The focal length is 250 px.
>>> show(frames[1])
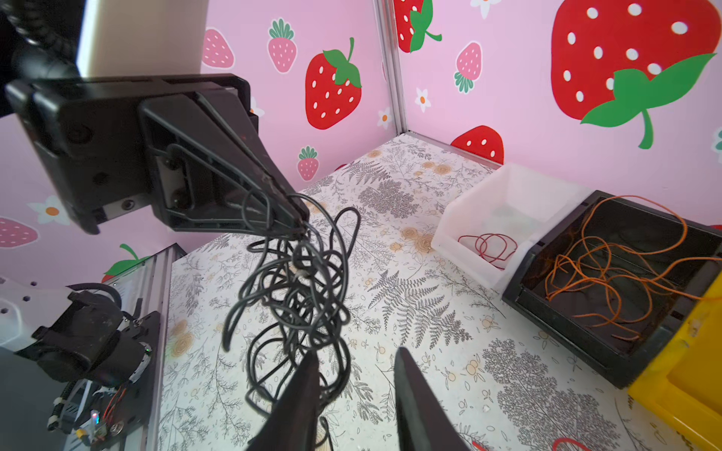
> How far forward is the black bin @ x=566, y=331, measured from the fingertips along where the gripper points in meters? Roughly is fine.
0.12 metres
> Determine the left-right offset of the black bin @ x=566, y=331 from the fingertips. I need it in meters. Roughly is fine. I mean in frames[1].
0.22 metres right
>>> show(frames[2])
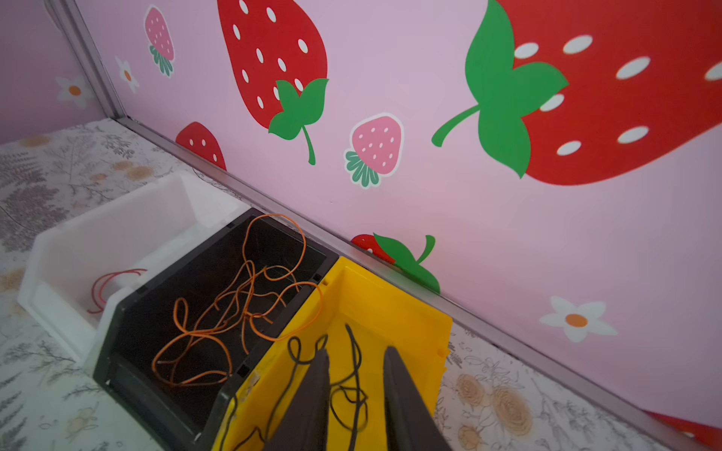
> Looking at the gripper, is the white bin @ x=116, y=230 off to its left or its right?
left
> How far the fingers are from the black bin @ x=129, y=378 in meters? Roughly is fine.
0.21 metres
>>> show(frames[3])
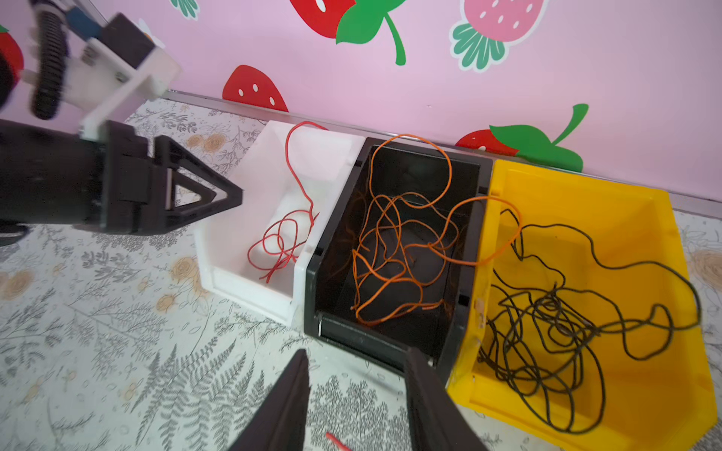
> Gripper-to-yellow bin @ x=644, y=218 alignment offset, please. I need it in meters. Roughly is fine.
0.22 metres right, 0.00 metres up
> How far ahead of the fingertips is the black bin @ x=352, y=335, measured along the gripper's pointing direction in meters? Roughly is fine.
0.08 metres
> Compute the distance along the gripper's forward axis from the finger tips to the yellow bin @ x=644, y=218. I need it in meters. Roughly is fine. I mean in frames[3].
0.11 metres
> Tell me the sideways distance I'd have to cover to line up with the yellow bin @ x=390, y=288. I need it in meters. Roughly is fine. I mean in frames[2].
0.03 metres right
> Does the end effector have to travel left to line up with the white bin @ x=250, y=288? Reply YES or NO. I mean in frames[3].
YES
